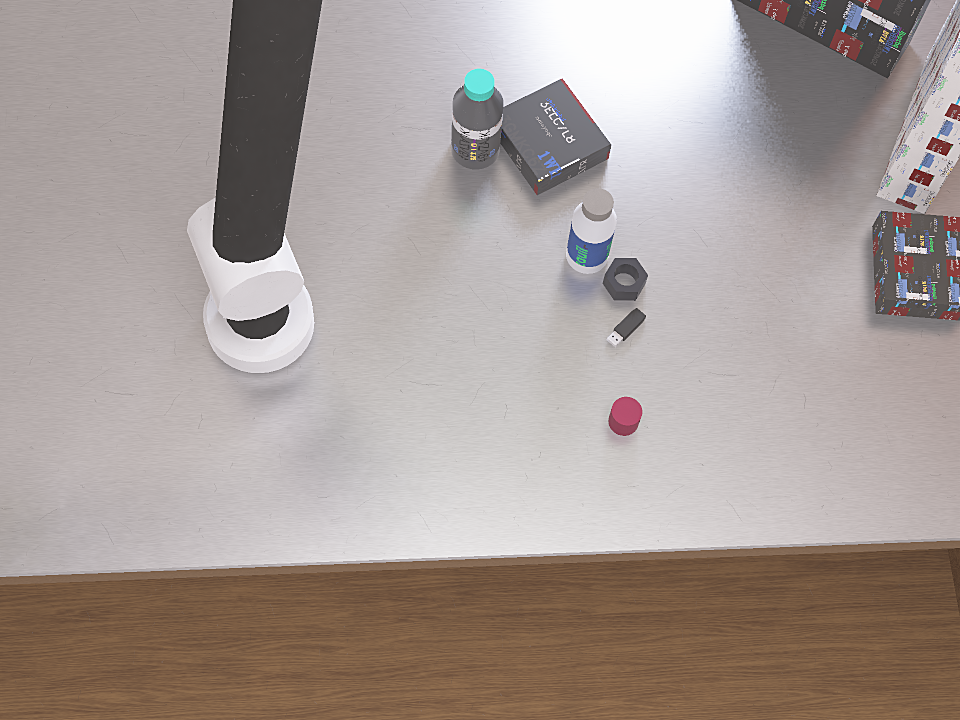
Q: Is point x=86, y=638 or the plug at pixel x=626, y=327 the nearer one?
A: The plug at pixel x=626, y=327.
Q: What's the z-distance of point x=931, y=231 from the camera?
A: Approximately 1.56 meters.
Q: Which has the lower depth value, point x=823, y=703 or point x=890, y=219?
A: Point x=890, y=219.
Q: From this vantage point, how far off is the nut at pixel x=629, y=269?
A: Approximately 1.55 meters.
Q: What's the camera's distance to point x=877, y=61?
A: Approximately 1.66 meters.
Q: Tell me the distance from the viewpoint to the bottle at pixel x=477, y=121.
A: Approximately 1.52 meters.
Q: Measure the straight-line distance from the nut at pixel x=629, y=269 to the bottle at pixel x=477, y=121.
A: Approximately 0.22 meters.
